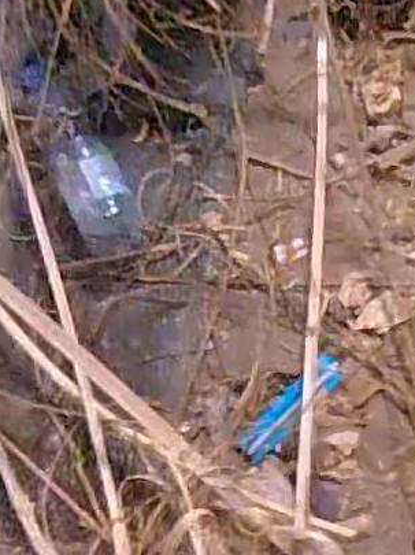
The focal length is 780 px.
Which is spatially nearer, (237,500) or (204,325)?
(237,500)

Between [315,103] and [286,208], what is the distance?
135mm

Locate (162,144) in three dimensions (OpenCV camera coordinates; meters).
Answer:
(-0.047, -0.145, 0.926)

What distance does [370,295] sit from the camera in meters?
0.843

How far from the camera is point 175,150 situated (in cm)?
92.2

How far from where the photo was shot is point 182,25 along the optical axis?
92.3 cm

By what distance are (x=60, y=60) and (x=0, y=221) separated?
18.9cm

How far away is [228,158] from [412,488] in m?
0.425

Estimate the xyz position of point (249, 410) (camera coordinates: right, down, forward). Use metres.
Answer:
(0.046, 0.143, 0.829)

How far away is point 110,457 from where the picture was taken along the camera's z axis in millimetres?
788

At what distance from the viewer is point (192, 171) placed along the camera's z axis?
0.919 m

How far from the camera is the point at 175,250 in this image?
2.904ft

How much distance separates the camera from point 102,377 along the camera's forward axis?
738 millimetres

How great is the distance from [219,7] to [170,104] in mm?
117

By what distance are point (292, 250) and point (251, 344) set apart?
11.5 centimetres

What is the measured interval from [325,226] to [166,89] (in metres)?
0.237

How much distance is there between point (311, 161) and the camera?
3.051 ft

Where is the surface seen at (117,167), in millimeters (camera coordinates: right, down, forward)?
(-96, -116, 906)

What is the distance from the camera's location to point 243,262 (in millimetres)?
876
